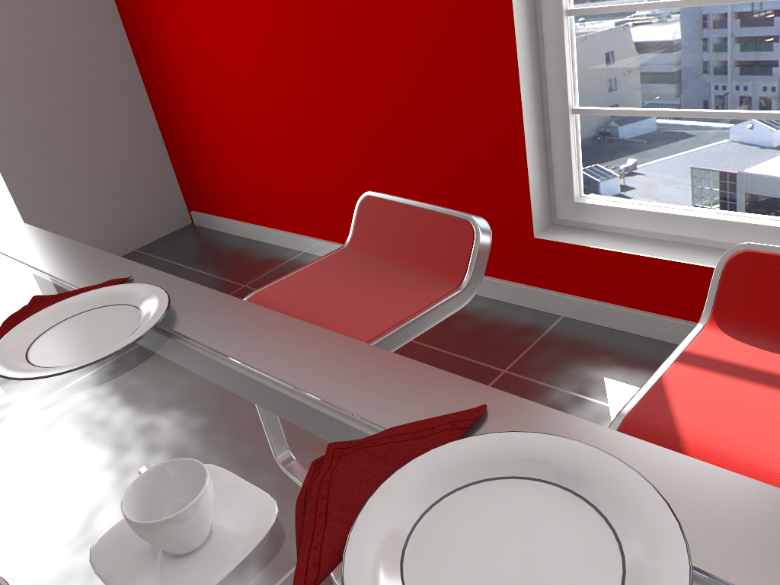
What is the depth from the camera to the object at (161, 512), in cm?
49.5
